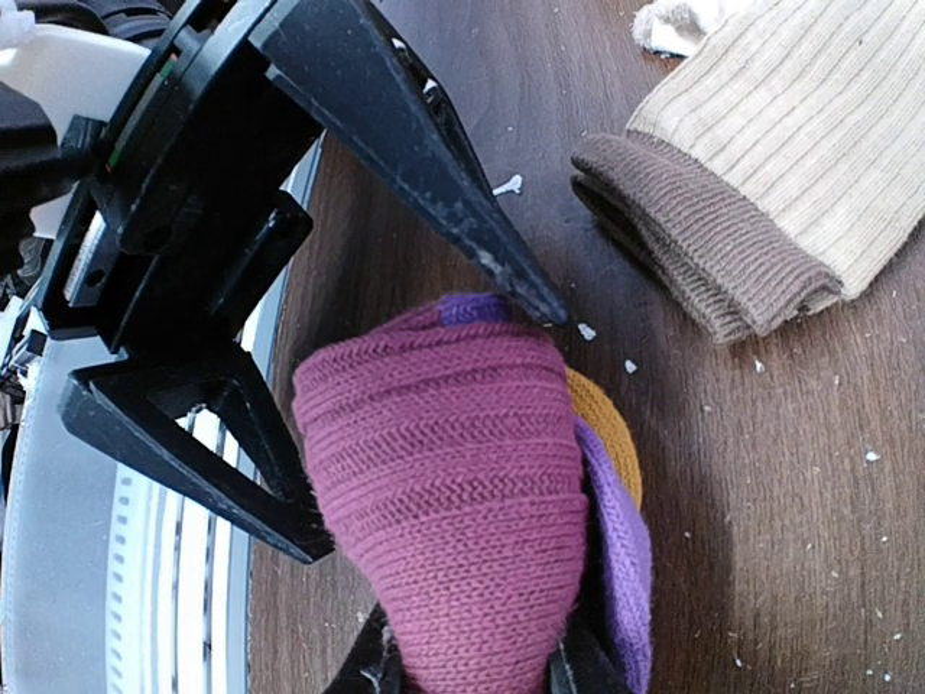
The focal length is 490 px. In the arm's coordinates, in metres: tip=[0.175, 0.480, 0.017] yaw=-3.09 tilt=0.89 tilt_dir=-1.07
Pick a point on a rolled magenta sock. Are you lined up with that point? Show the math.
Rolled magenta sock: pixel (450, 492)
Going straight down, the gripper lands at: (505, 598)
Offset right in the picture ≈ 0.015 m (measured parallel to the ground, though from here the point appears left of the landing spot)
Offset up in the picture ≈ 0.022 m
Picture right, in the arm's axes = (cos(yaw), sin(yaw)) = (cos(-3.09), sin(-3.09)) = (-0.999, -0.052)
Picture up, in the arm's axes = (-sin(yaw), cos(yaw)) = (0.052, -0.999)
Move = offset right × picture right + offset up × picture up = 0.015 × (-0.999, -0.052) + 0.022 × (0.052, -0.999) = (-0.014, -0.023) m
New position = tip + move = (0.175, 0.480) + (-0.014, -0.023) = (0.161, 0.457) m
Length of the move = √((-0.014)² + (-0.023)²) = 0.027 m
Lined up (within 0.02 m)? 0.027 ≥ 0.02, so no
